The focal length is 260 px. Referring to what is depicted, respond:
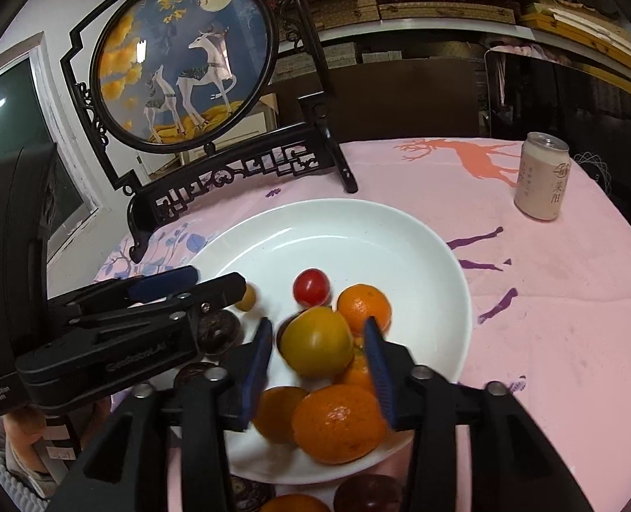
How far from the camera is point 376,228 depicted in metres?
0.241

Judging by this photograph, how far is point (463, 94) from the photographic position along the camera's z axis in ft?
2.319

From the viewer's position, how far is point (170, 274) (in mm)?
175

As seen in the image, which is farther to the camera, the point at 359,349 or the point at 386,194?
the point at 386,194

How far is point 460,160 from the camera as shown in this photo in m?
0.344

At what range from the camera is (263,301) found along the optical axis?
229 mm

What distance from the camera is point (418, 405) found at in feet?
0.206

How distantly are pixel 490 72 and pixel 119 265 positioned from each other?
1.153 meters

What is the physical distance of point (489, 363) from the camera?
0.451 feet

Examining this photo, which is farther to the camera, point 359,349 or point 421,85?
point 421,85

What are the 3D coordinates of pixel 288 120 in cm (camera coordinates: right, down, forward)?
(-11.9, -59.3, 103.2)

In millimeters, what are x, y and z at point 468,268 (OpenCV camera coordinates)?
(133, 11, 199)

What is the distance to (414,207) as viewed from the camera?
0.283 metres

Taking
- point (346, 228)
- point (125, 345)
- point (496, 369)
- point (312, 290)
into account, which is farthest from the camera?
point (346, 228)

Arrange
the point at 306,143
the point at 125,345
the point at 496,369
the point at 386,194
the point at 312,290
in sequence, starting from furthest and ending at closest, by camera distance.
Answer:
the point at 306,143 > the point at 386,194 > the point at 312,290 > the point at 496,369 > the point at 125,345

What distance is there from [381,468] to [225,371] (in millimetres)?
113

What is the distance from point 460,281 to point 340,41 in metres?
1.077

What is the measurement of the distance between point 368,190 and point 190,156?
1243 millimetres

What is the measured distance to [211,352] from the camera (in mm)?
180

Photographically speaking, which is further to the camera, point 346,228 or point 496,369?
point 346,228

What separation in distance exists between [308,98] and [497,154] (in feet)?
1.054

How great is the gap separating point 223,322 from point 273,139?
0.283m

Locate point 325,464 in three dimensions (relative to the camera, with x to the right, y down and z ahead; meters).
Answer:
(0.004, 0.107, 0.102)
